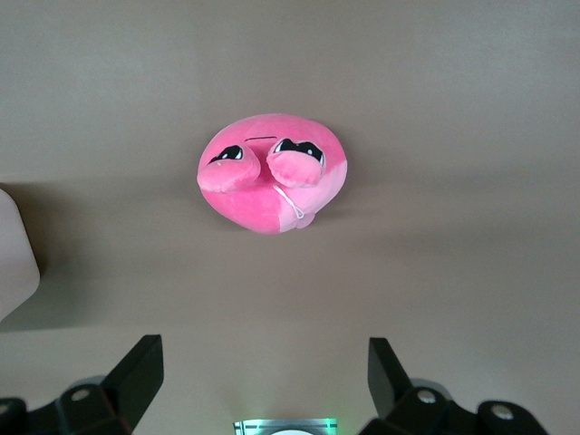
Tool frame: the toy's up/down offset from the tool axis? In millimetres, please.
74 mm up
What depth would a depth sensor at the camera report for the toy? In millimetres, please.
357 mm
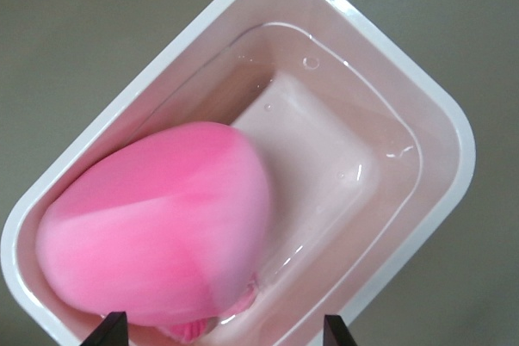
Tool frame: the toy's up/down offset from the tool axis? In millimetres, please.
25 mm up
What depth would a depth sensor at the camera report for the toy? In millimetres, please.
246 mm
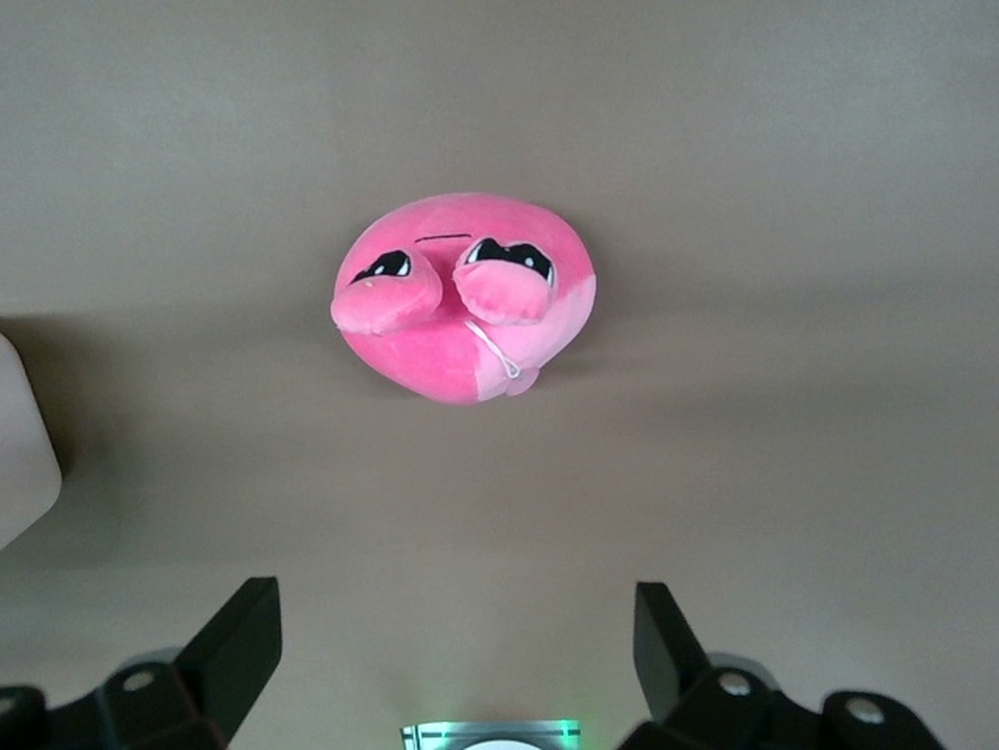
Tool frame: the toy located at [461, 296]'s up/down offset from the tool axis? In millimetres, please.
84 mm up
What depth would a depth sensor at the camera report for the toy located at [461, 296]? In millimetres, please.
321 mm
